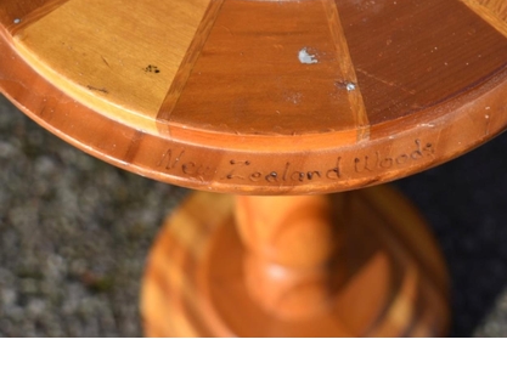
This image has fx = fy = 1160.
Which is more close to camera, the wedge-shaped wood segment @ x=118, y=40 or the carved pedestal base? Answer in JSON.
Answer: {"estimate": "wedge-shaped wood segment"}
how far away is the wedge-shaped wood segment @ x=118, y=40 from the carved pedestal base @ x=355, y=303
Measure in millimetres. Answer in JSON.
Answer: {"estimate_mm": 212}
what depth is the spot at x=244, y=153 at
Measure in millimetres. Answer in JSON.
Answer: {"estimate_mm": 353}
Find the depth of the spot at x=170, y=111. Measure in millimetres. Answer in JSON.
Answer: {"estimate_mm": 353}
